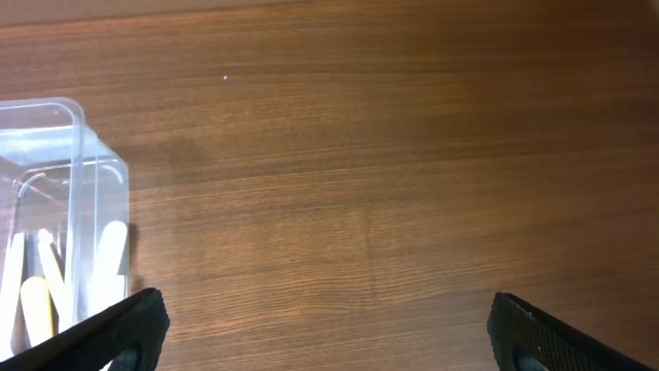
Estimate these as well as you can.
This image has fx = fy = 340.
Relative to the gripper, how far over to the left or right is the container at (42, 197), in inches? Estimate: 11.3 inches to the left.
Along the direction of approach, how far does the container lie ahead of the tips, in inches? Estimated 8.8 inches.
